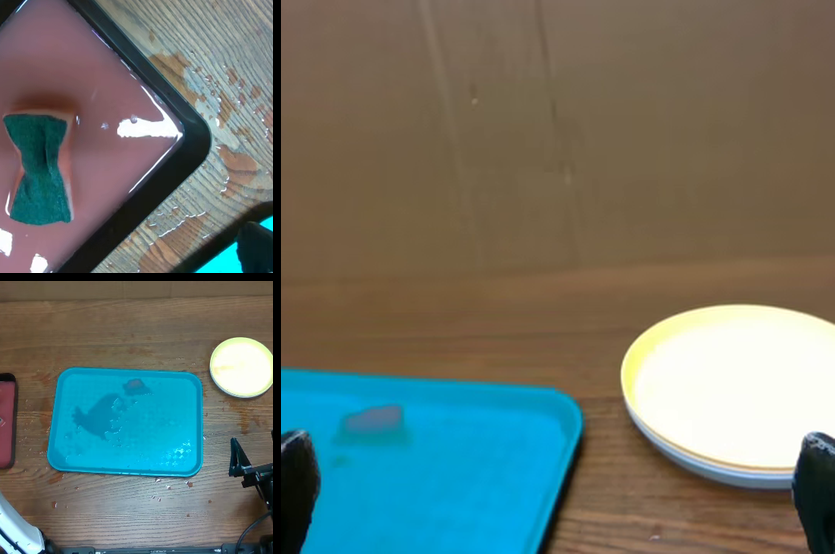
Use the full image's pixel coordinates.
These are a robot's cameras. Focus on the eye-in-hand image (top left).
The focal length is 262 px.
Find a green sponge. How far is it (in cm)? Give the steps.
Location: (41, 169)
Edges: (34, 114), (42, 224)
Apparent size = sqrt((42 - 34)**2 + (224 - 114)**2) = 110 px
Real size ~ 8.8 cm
Depth = focal length * real size / apparent size = 262 * 8.8 / 110 = 21.0 cm
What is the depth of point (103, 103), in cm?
21.7
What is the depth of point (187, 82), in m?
0.229
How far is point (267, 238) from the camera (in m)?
0.077
